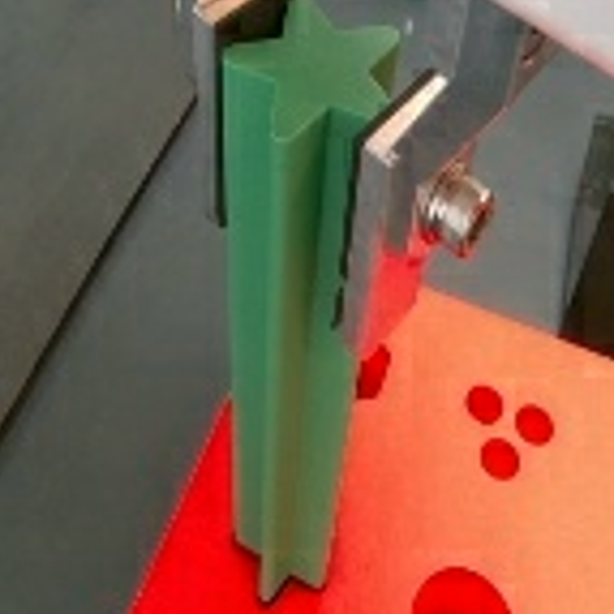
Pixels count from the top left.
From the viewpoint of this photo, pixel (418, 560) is 9 inches away.
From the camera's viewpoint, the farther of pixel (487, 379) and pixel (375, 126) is pixel (487, 379).
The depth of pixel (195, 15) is 5 inches.
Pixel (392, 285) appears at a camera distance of 5 inches.
